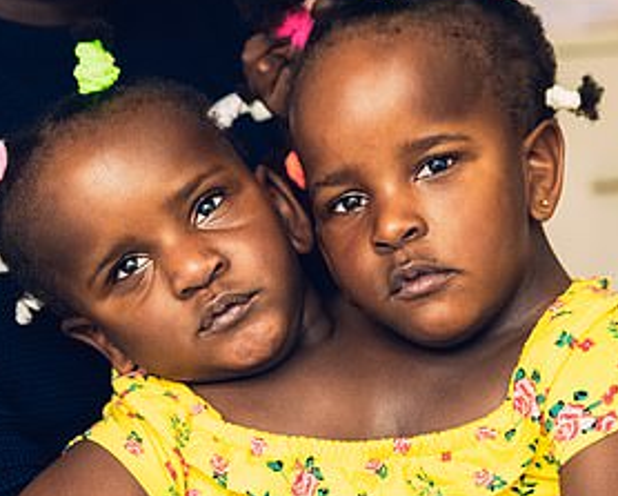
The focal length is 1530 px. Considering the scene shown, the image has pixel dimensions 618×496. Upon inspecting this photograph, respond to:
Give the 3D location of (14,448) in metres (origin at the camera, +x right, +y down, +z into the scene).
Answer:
(-0.20, 0.13, 1.05)

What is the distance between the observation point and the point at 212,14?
4.72 feet

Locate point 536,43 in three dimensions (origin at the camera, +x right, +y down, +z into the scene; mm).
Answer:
(172, -154, 1148)

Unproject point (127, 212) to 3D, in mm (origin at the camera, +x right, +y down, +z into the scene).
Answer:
(-129, -25, 1089)

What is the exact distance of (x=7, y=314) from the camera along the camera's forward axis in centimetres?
121

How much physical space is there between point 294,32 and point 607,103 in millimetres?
1208

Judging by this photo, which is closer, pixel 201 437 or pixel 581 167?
pixel 201 437

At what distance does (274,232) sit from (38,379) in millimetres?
241

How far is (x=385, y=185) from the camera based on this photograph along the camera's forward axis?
106 centimetres

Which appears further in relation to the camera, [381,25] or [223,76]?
[223,76]

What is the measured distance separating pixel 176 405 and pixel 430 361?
0.61ft

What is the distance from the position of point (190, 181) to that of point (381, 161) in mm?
142

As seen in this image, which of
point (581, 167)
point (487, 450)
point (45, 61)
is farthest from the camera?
point (581, 167)

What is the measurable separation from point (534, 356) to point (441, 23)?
0.25 metres

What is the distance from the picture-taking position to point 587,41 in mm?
2247

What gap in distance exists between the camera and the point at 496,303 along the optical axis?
3.51 feet

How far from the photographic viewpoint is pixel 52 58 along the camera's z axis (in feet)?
4.30

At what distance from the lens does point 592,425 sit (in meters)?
0.99

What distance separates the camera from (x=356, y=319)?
116 cm

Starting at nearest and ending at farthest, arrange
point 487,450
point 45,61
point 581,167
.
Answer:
1. point 487,450
2. point 45,61
3. point 581,167

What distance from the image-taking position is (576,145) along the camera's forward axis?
2242mm

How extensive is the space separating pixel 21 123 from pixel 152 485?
1.19 ft
